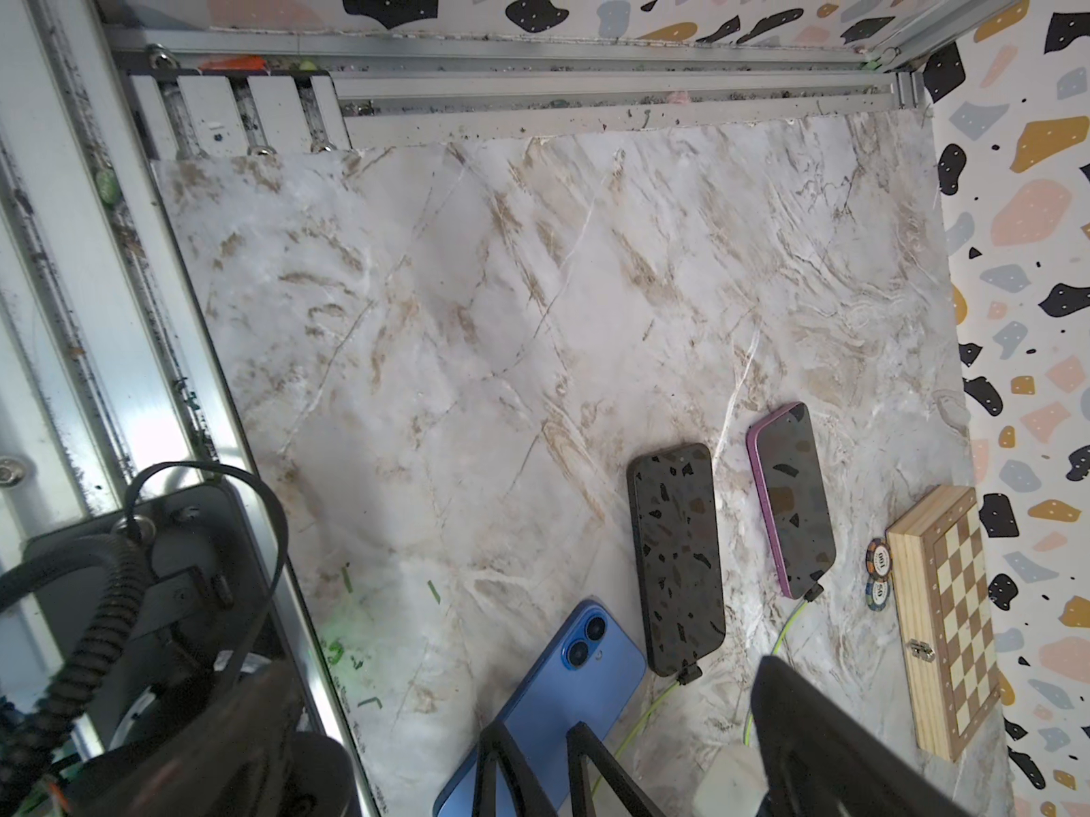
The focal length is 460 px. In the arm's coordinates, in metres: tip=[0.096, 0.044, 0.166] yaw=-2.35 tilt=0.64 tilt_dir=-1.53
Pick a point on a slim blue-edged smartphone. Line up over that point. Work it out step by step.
Slim blue-edged smartphone: at (583, 679)
Going straight down, the gripper lands at: (382, 525)
Error right in the image ≈ 0.117 m
Error up in the image ≈ -0.098 m
Image right, in the arm's axes = (cos(yaw), sin(yaw)) = (cos(-2.35), sin(-2.35)) = (-0.703, -0.711)
Image up, in the arm's axes = (-sin(yaw), cos(yaw)) = (0.711, -0.703)
Move = error right · image right + error up · image up = 0.117 · (-0.703, -0.711) + (-0.098) · (0.711, -0.703) = (-0.152, -0.014) m
Target = tip + move = (0.096, 0.044) + (-0.152, -0.014) = (-0.056, 0.030) m
Length of the move = √((-0.152)² + (-0.014)²) = 0.153 m
Lined up already (within 0.02 m)? 0.153 ≥ 0.02, so no
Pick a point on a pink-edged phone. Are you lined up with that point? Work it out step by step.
Pink-edged phone: at (779, 440)
Going straight down, the gripper lands at: (382, 525)
Error right in the image ≈ 0.304 m
Error up in the image ≈ 0.034 m
Image right, in the arm's axes = (cos(yaw), sin(yaw)) = (cos(-2.35), sin(-2.35)) = (-0.703, -0.711)
Image up, in the arm's axes = (-sin(yaw), cos(yaw)) = (0.711, -0.703)
Move = error right · image right + error up · image up = 0.304 · (-0.703, -0.711) + 0.034 · (0.711, -0.703) = (-0.190, -0.240) m
Target = tip + move = (0.096, 0.044) + (-0.190, -0.240) = (-0.094, -0.196) m
Length of the move = √((-0.190)² + (-0.240)²) = 0.306 m
Lined up (within 0.02 m)? 0.306 ≥ 0.02, so no
